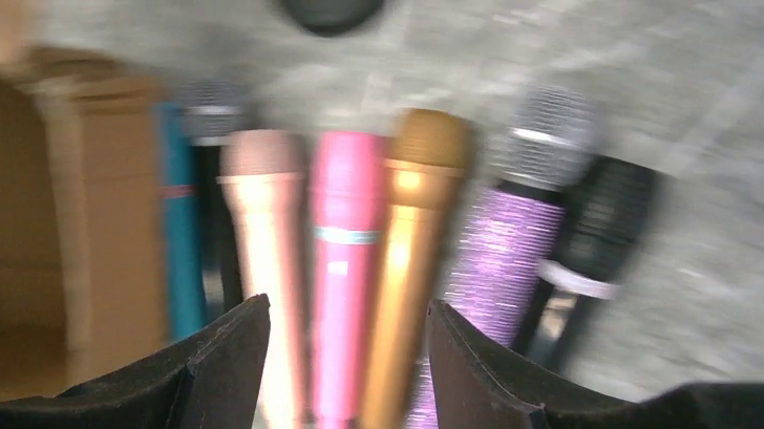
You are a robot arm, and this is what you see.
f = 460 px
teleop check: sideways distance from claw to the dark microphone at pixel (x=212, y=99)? Left: 4.1 in.
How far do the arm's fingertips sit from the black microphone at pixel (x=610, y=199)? 6.3 in.
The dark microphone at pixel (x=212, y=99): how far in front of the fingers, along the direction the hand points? 8.3 in.
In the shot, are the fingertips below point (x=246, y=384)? No.
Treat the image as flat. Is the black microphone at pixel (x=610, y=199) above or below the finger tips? Above.
